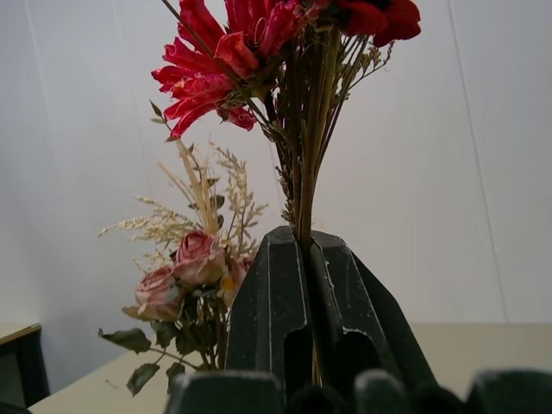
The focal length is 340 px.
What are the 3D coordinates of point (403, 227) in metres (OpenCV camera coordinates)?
(0.246, 0.039, 0.638)

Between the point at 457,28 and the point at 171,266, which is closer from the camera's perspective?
the point at 171,266

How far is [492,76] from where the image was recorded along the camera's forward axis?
537 millimetres

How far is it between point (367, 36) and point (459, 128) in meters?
0.576

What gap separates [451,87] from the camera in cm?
56.4

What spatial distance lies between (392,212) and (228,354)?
0.628 m

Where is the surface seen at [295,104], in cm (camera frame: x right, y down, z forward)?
(0.6, -2.6, 8.8)

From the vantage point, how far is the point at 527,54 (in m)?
0.514

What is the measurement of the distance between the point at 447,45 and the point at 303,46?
59.4 cm

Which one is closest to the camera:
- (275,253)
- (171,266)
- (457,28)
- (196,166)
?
(275,253)

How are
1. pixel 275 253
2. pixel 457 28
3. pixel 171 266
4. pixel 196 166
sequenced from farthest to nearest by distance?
pixel 457 28
pixel 196 166
pixel 171 266
pixel 275 253

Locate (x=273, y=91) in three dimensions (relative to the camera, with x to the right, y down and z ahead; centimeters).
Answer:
(0.0, -3.1, 9.1)

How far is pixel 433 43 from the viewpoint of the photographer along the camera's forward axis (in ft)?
1.855

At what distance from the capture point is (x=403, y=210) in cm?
63.3

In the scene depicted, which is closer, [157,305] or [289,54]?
[289,54]

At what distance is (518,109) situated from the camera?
52.9cm

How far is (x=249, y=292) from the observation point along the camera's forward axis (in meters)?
0.068

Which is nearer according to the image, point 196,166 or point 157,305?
point 157,305

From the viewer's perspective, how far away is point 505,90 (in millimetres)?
533

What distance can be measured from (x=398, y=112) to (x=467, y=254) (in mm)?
278

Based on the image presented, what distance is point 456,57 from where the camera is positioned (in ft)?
1.818

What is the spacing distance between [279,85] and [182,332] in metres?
0.232

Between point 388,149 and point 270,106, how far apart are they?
58.2cm
